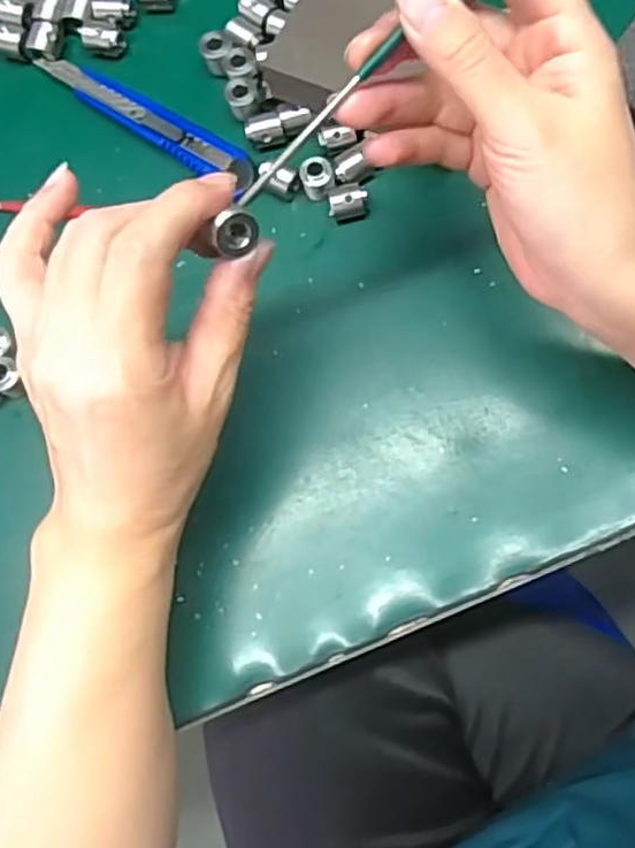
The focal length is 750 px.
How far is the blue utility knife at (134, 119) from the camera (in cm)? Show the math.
Edges: (33, 60), (251, 180)
Physical size across the view ≈ 12.3 cm
Size in the image = √((251 - 33)² + (180 - 60)²) = 249 px
Distance = focal length × physical size / size in the image = 750 × 12.3 / 249 = 37.0 cm
